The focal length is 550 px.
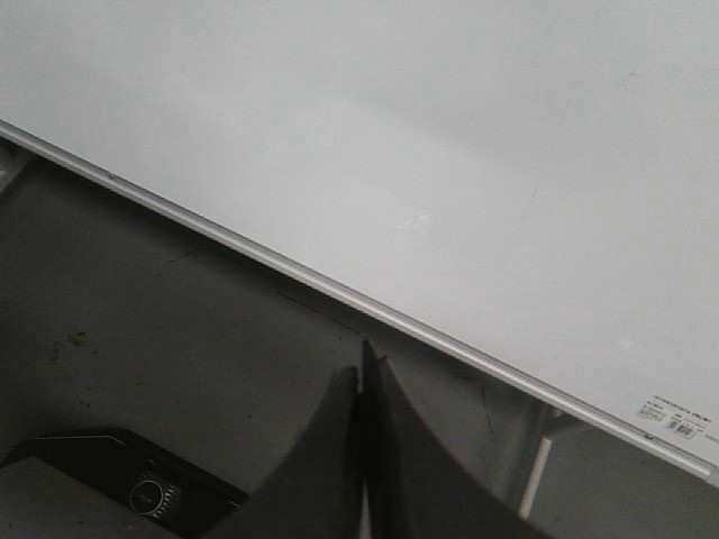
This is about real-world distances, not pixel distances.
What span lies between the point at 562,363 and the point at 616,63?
24.2cm

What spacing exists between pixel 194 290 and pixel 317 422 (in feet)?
3.601

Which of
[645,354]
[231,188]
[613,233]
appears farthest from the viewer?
[231,188]

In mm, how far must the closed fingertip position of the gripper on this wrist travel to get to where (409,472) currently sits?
44

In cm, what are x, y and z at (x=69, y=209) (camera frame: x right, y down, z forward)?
(-62.7, -10.2, 118.2)

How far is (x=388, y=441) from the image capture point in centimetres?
8.3

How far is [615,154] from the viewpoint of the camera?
360mm

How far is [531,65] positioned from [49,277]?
3.511 feet

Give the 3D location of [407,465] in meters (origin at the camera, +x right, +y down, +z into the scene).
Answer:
(0.006, 0.029, 0.076)

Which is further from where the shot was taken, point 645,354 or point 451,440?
point 451,440

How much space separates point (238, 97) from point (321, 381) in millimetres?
743

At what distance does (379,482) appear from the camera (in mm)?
84

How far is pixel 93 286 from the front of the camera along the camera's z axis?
111.3 cm

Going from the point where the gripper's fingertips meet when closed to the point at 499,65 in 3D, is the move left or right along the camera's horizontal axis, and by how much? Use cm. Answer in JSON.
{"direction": "right", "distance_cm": 8.7}

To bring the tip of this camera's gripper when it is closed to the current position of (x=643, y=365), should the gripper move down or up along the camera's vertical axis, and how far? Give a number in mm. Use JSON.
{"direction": "down", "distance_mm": 53}

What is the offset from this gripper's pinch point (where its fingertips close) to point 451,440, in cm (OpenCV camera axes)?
(16.7, 32.0, 94.2)

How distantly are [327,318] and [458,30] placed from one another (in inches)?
32.89

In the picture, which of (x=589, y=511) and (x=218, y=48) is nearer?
(x=218, y=48)

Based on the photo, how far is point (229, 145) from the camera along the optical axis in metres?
0.462

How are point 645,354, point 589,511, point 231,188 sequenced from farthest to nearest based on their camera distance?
1. point 589,511
2. point 231,188
3. point 645,354

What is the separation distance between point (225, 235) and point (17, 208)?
0.901 m

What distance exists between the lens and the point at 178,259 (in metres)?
1.155

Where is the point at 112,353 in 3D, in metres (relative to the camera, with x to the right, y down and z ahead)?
(-0.482, 0.184, 1.066)

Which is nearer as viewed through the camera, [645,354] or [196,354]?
[645,354]

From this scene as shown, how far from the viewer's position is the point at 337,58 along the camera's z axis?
0.393 meters

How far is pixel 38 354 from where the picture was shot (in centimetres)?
105.0

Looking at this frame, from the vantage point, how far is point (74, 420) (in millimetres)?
1007
